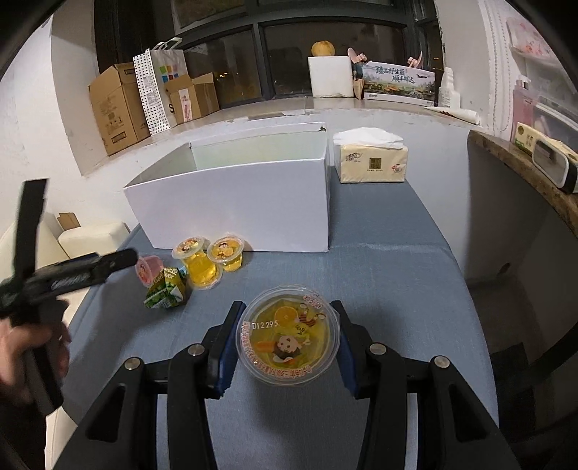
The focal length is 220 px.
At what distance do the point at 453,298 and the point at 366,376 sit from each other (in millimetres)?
204

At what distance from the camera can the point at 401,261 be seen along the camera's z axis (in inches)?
9.60

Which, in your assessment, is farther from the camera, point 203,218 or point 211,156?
point 211,156

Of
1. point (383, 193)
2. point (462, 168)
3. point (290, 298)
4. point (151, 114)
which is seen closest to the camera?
point (290, 298)

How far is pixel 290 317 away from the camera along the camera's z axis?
9.7cm

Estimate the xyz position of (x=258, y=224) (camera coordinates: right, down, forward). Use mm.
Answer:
(-31, -30, 257)

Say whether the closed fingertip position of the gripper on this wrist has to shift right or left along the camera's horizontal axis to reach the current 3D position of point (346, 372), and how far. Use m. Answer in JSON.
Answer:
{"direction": "right", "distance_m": 0.023}

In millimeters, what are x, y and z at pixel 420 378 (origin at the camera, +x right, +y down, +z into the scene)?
(50, 47, 60)

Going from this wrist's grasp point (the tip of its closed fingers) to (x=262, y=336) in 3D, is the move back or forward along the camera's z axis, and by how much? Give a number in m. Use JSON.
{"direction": "back", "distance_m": 0.038}

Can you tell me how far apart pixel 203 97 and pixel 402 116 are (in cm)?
78.0

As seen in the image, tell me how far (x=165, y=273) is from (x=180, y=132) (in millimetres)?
484

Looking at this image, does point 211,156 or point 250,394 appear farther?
point 211,156

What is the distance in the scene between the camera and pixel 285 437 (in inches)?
5.03

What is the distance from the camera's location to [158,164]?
32.4 cm

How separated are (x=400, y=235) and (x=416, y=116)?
0.381 metres

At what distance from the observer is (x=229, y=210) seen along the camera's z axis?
249mm

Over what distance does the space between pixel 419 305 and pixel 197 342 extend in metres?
0.233

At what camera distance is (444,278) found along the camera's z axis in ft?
0.699

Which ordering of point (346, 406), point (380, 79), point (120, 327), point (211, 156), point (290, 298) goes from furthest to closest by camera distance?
point (380, 79) > point (211, 156) > point (120, 327) > point (346, 406) > point (290, 298)

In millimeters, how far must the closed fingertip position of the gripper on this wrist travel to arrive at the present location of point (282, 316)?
33

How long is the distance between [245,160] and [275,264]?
248 mm

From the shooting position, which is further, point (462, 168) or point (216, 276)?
point (462, 168)

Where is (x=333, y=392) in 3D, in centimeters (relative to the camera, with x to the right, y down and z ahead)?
(4.0, 11.7, 15.2)

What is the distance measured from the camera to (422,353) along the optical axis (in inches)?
6.28

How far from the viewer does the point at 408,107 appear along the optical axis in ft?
1.636

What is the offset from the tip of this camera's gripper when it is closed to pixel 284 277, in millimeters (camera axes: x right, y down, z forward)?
(-2, -6, 124)

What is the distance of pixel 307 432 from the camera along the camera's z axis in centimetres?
12.9
